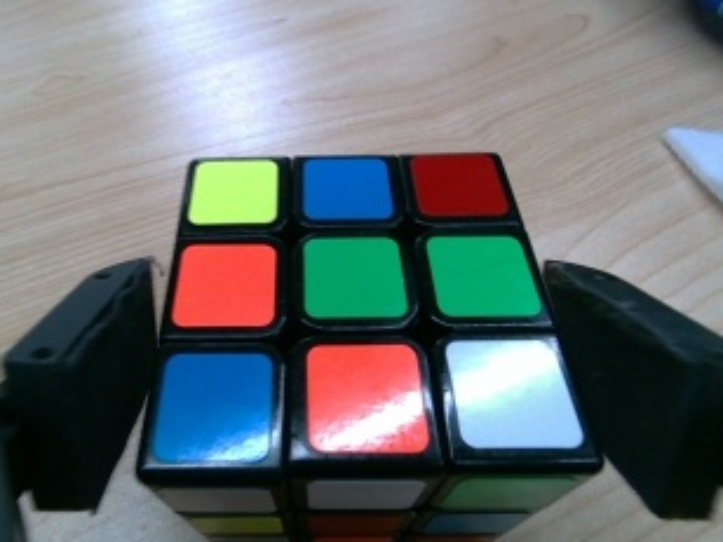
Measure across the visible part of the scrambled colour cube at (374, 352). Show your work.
Real size: about 4.8 cm
Edges: (161, 356), (560, 349)
Apparent size = sqrt((560 - 161)^2 + (356 - 349)^2) = 399 px
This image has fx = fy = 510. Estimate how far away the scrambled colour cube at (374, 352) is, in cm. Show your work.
Depth = focal length * real size / apparent size = 510 * 4.8 / 399 = 6.1 cm
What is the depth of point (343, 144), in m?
0.178
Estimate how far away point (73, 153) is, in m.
0.182
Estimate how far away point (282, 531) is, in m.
0.078
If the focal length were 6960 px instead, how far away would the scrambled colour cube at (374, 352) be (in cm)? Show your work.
Depth = focal length * real size / apparent size = 6960 * 4.8 / 399 = 83.7 cm
